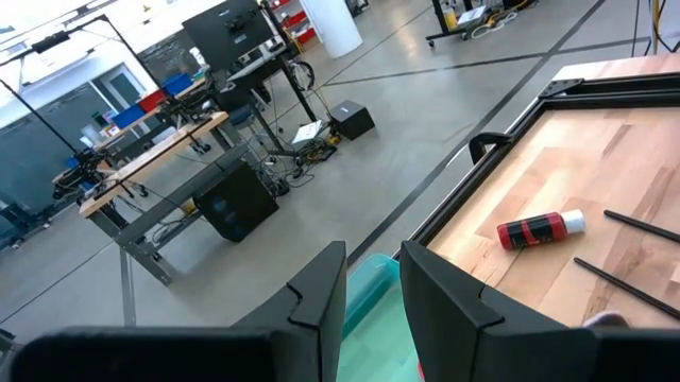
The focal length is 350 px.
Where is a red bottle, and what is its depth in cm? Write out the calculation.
Location: (548, 227)
Edge pixels: (538, 215), (544, 241)
Size in the image = sqrt((544 - 538)**2 + (241 - 215)**2) = 27 px
True size ~ 3.3 cm
Distance = focal length * true size / size in the image = 350 * 3.3 / 27 = 42.8 cm
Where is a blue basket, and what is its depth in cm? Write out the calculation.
Location: (133, 113)
Edge pixels: (116, 124), (141, 108)
Size in the image = sqrt((141 - 116)**2 + (124 - 108)**2) = 30 px
True size ~ 37.5 cm
Distance = focal length * true size / size in the image = 350 * 37.5 / 30 = 437.5 cm
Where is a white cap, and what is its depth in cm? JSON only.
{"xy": [572, 216], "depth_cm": 42.0}
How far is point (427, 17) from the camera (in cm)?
530.4
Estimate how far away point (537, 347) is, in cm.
4.3
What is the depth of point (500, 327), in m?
0.06
